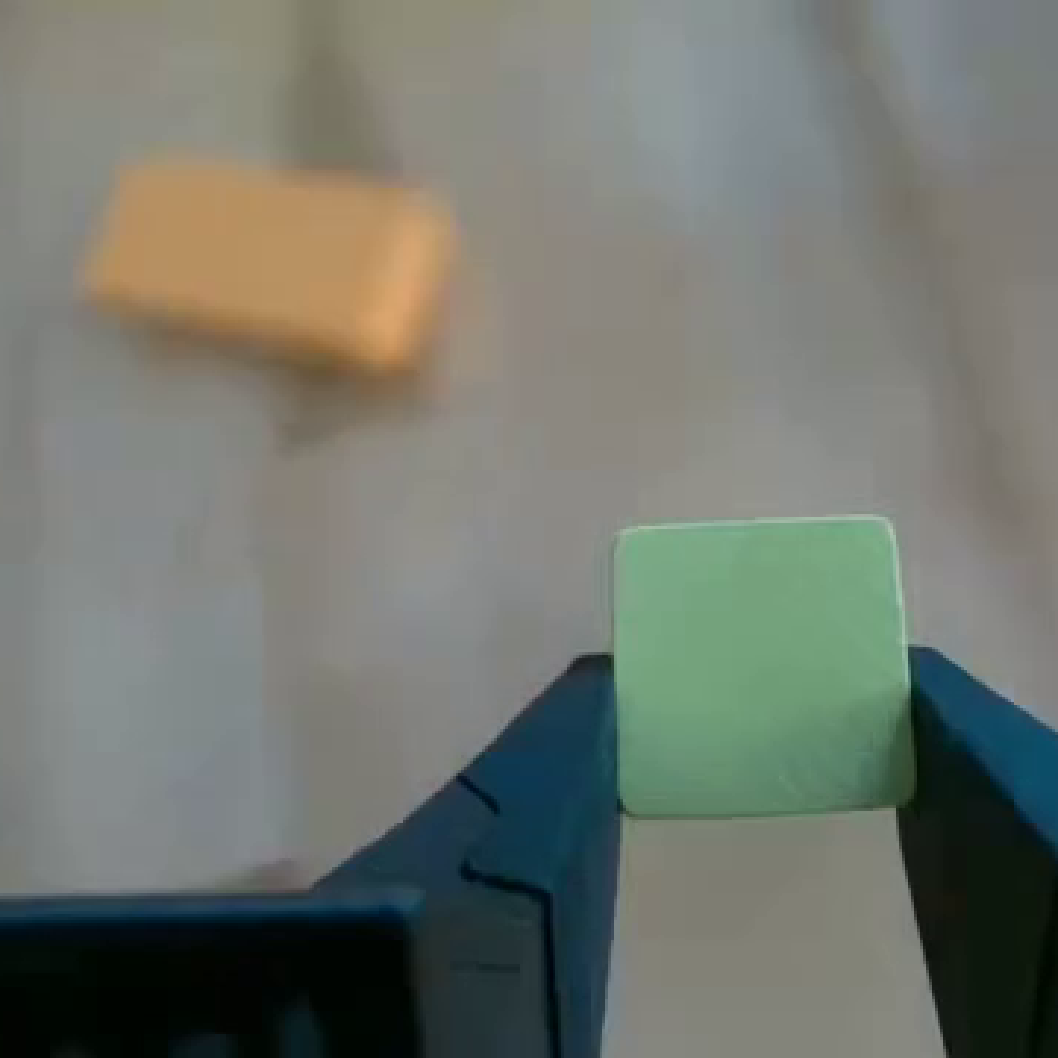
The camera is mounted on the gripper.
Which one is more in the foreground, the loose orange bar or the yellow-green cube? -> yellow-green cube
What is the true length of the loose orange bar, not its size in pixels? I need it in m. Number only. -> 0.067
